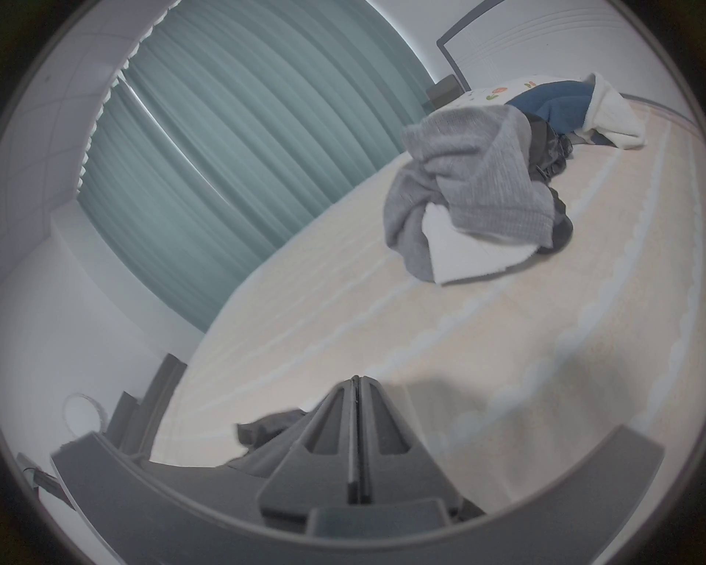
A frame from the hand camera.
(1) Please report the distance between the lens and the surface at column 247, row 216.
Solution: 132.5 cm
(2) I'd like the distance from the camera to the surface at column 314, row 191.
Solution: 127.1 cm
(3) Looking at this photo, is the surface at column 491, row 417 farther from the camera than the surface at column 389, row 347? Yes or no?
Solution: No
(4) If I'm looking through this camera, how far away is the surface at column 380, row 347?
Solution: 18.2 cm
